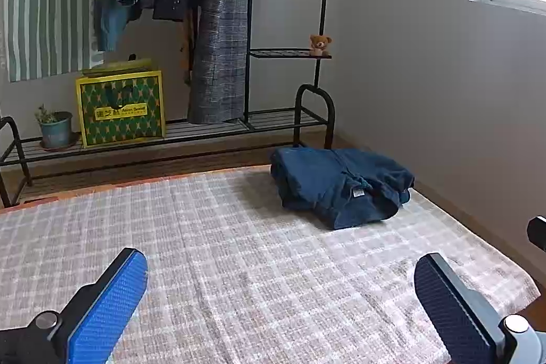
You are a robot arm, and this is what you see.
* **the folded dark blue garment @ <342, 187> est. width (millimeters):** 315
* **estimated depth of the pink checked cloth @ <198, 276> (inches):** 19.0
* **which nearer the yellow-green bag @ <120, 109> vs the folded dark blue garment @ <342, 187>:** folded dark blue garment
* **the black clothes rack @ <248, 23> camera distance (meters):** 1.133
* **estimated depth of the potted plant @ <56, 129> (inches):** 39.0
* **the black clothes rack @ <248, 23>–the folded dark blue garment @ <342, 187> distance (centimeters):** 78.9
